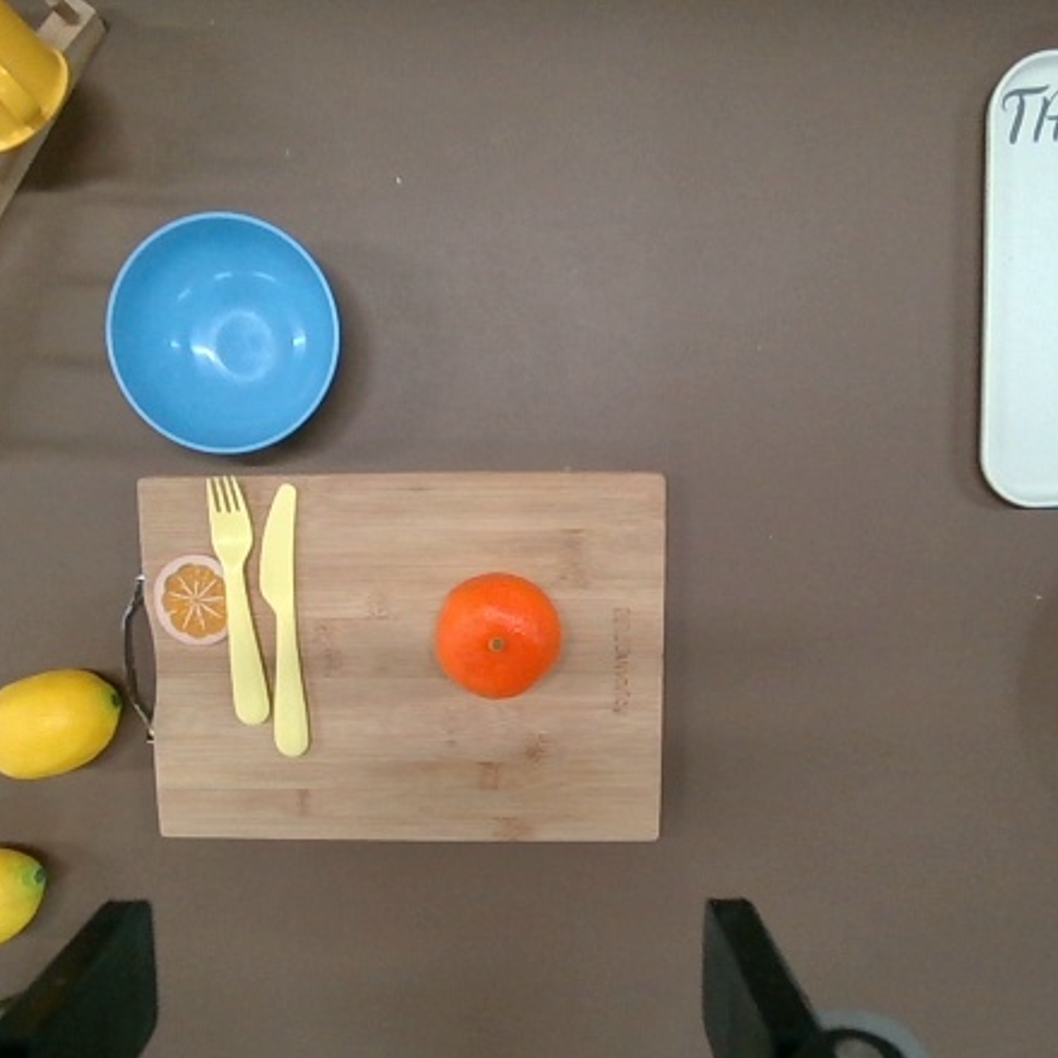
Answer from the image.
comparing the blue bowl at 224,318 and the orange at 496,628, the one that's actually smaller is the orange.
If the blue bowl at 224,318 were picked up and set down at the cutting board at 412,761, it would have traveled across the image to the right.
From the camera's view, relative to the orange at 496,628, the blue bowl at 224,318 is on the left.
The vertical direction in the picture that takes the blue bowl at 224,318 to the cutting board at 412,761 is down.
The blue bowl at 224,318 is the target; the vertical direction the orange at 496,628 needs to travel in the image is up.
